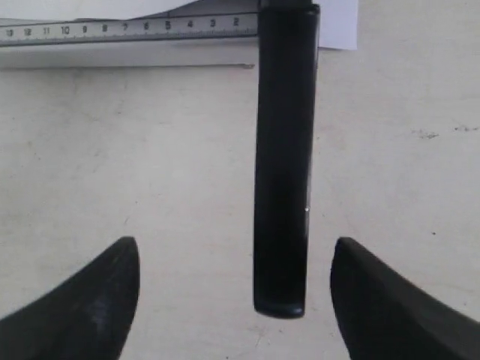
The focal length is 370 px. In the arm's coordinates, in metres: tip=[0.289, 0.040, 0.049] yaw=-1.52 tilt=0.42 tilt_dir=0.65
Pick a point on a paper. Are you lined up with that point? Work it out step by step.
Paper: at (338, 22)
Spot straight below the gripper: (241, 259)
Gap right in the picture ≈ 0.034 m
Gap up in the picture ≈ 0.102 m
Picture right, in the arm's axes = (cos(yaw), sin(yaw)) = (cos(-1.52), sin(-1.52)) = (0.051, -0.999)
Picture up, in the arm's axes = (-sin(yaw), cos(yaw)) = (0.999, 0.051)
Move = gap right * picture right + gap up * picture up = 0.034 * (0.051, -0.999) + 0.102 * (0.999, 0.051) = (0.104, -0.029) m
Target = tip + move = (0.289, 0.040) + (0.104, -0.029) = (0.393, 0.011) m
Length of the move = sqrt(0.104^2 + (-0.029)^2) = 0.108 m
Lined up (within 0.02 m)? 0.108 >= 0.02, so no
